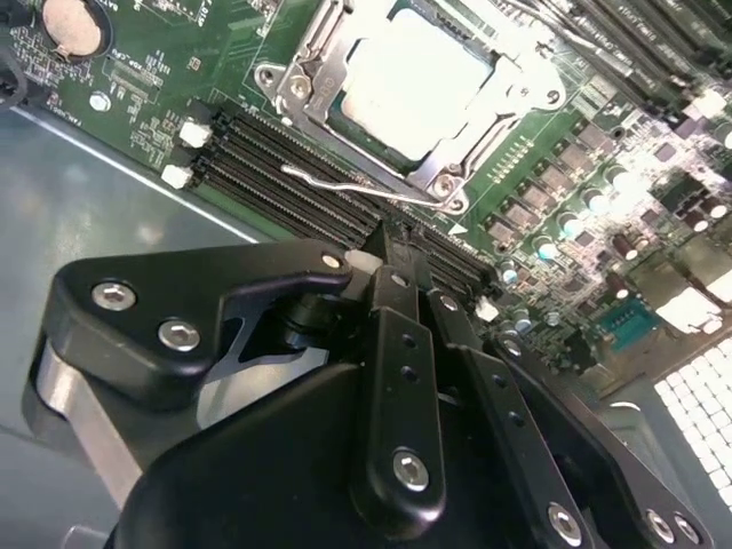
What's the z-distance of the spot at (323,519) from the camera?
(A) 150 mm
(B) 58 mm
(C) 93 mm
B
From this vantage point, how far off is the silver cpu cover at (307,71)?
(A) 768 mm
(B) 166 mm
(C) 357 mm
B
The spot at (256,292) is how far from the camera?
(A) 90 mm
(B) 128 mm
A
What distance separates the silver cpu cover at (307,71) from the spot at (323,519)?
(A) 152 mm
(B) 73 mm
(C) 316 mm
A
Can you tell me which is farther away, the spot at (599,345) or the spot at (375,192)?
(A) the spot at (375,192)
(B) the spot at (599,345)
B
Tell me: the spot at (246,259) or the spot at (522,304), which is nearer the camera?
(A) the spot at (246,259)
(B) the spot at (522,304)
A
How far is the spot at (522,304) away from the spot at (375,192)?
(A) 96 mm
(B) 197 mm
A
